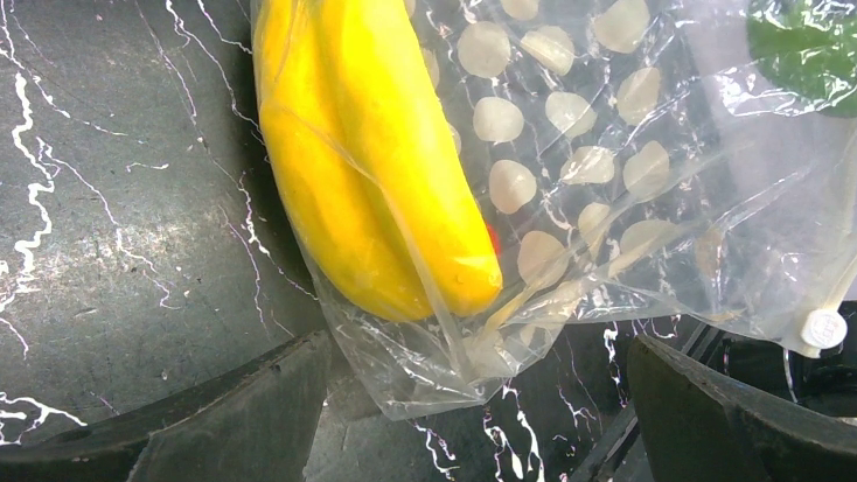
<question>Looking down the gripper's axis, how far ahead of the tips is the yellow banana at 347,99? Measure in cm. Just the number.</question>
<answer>7.6</answer>
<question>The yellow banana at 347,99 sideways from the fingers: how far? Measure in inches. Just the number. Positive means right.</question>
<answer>-1.7</answer>
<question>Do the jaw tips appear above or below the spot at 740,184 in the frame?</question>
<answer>below</answer>
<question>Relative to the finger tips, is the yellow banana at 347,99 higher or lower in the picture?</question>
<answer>higher</answer>
